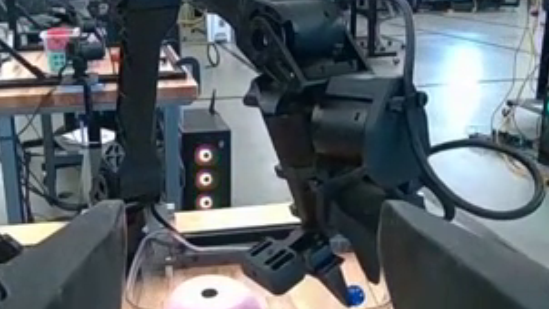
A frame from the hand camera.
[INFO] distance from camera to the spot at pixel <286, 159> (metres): 0.50
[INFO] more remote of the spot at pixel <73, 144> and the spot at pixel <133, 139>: spot at pixel <73, 144>
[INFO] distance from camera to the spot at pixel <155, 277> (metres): 0.80
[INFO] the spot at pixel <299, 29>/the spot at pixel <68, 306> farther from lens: spot at pixel <299, 29>
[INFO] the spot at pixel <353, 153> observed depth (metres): 0.44
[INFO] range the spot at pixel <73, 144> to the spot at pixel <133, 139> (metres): 2.47
